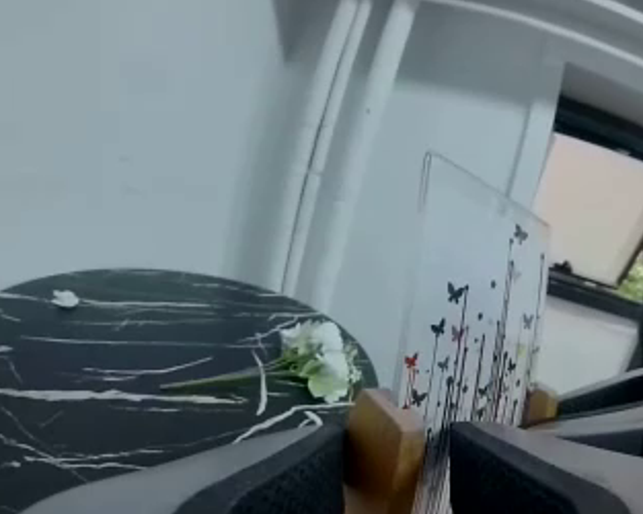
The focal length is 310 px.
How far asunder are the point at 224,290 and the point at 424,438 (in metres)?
0.777

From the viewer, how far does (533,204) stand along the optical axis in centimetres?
94.8

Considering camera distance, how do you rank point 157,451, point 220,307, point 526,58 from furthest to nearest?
point 526,58 → point 220,307 → point 157,451

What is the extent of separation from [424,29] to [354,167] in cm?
66.1

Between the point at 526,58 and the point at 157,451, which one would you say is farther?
the point at 526,58

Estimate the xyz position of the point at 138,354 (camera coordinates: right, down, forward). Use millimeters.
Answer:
(-297, 150, 466)

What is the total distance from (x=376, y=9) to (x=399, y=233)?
821 millimetres

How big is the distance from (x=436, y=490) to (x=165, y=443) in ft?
1.095

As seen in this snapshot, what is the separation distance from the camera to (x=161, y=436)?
0.321 meters

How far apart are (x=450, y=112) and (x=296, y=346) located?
3.254ft

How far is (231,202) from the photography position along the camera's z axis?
120.3 cm

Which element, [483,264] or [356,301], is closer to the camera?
[483,264]

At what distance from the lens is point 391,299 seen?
1.169m

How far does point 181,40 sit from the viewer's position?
76.9 centimetres

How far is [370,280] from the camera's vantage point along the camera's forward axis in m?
1.184

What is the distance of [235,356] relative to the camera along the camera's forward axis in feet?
1.728

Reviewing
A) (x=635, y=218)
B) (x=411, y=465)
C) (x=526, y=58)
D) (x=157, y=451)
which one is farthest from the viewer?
(x=635, y=218)

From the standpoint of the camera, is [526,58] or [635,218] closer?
[526,58]

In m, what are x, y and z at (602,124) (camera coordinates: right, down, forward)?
(1.232, -0.638, 0.993)

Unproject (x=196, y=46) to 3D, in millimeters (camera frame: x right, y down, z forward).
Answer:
(-386, -612, 821)

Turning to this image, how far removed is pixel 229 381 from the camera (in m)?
0.453

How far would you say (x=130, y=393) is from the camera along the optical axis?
14.83 inches

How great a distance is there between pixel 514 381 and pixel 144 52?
98.1cm
